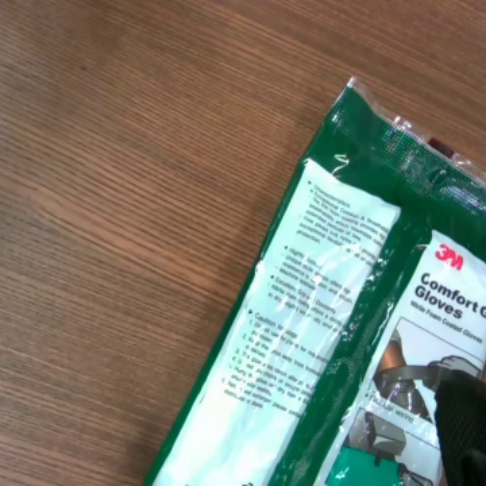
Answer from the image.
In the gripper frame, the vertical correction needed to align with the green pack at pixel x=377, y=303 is 1.7 in down.
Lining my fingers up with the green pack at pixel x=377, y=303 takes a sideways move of 3.2 in right.
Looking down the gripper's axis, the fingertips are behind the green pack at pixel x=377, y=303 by 4.1 in.
